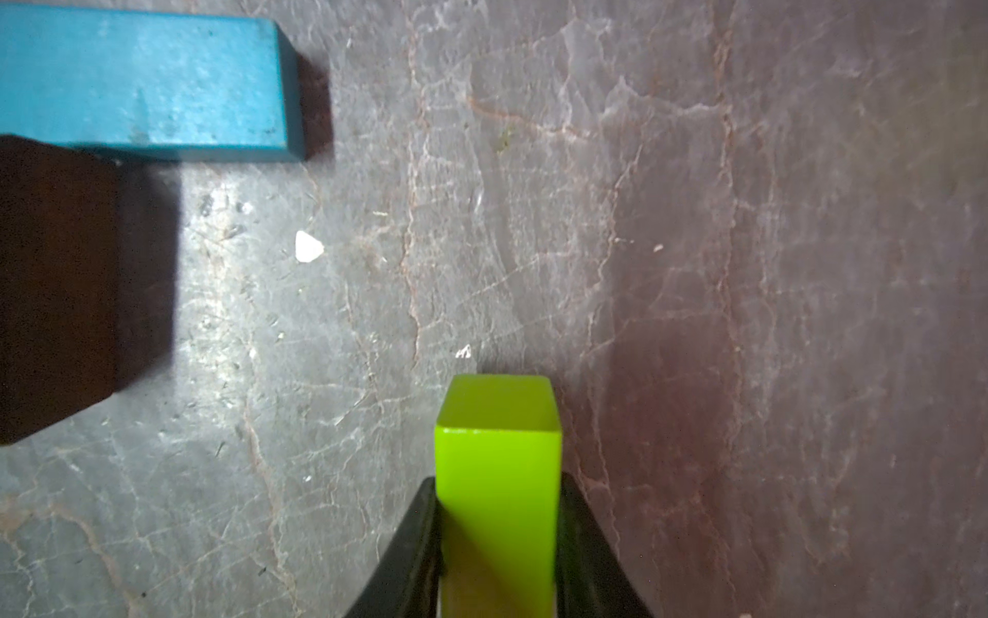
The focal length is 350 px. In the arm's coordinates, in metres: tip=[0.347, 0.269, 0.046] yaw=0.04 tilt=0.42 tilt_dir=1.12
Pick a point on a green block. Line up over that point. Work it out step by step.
Green block: at (499, 432)
Spot straight below the gripper: (490, 500)
Offset right in the image ≈ -0.001 m
Offset up in the image ≈ 0.024 m
Image right, in the arm's axes = (cos(yaw), sin(yaw)) = (cos(0.04), sin(0.04)) = (0.999, 0.040)
Image up, in the arm's axes = (-sin(yaw), cos(yaw)) = (-0.040, 0.999)
Move = offset right × image right + offset up × image up = -0.001 × (0.999, 0.040) + 0.024 × (-0.040, 0.999) = (-0.002, 0.024) m
Goal = tip + move = (0.347, 0.269) + (-0.002, 0.024) = (0.345, 0.293) m
Length of the move = √((-0.002)² + 0.024²) = 0.024 m
Lined up already (within 0.02 m)? 0.024 ≥ 0.02, so no
